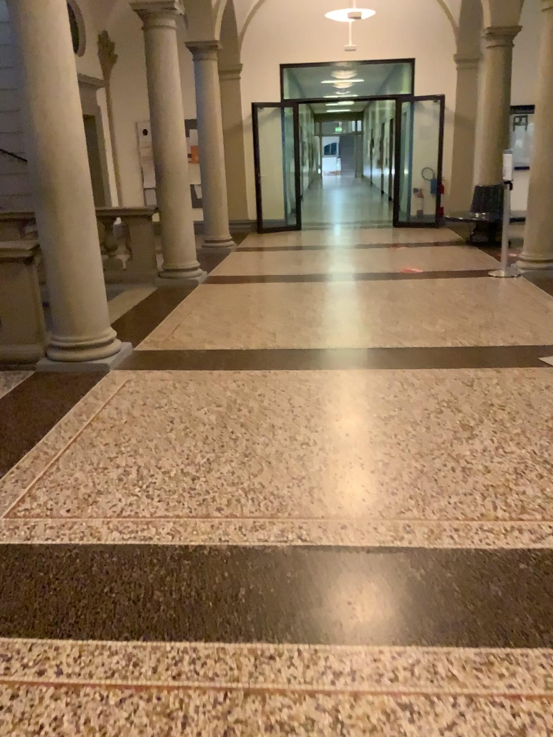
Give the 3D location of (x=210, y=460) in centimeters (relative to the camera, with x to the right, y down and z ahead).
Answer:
(-32, 45, 326)

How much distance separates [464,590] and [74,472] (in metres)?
1.88

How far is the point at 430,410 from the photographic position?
3800 mm

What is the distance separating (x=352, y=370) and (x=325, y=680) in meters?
2.78

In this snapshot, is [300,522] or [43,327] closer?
[300,522]

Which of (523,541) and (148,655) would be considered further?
(523,541)

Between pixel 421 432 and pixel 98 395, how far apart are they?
201 cm

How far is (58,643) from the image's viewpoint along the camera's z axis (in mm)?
2051

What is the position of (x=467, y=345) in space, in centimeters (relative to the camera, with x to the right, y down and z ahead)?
(140, -17, 483)

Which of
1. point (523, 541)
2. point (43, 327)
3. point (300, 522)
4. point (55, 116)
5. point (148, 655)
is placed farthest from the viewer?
point (43, 327)

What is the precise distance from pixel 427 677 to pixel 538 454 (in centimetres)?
162

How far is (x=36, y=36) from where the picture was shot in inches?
162

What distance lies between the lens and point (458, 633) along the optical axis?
2046 millimetres

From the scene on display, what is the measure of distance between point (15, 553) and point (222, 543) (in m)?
0.80

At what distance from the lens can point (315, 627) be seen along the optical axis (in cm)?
208

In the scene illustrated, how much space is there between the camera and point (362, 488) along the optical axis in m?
2.95

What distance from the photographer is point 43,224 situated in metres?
4.53

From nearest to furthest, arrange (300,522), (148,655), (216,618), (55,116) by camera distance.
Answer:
(148,655) → (216,618) → (300,522) → (55,116)

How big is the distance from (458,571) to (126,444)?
184 cm

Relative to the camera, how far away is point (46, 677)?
193cm

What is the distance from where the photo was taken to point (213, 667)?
1.94m

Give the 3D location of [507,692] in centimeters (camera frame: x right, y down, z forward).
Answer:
(64, 90, 182)

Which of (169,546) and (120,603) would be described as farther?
(169,546)
